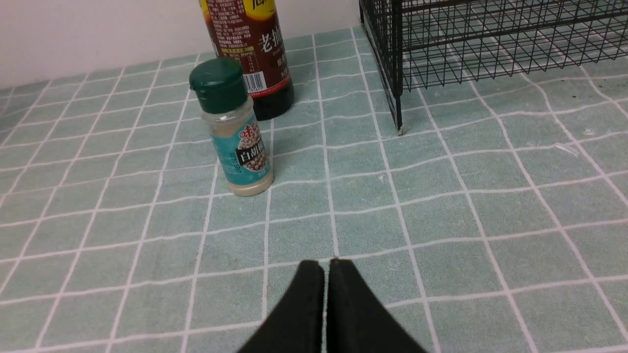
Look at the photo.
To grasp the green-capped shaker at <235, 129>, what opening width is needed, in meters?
around 0.034m
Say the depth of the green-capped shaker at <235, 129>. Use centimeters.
around 31.0cm
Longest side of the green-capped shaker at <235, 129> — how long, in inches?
around 4.2in
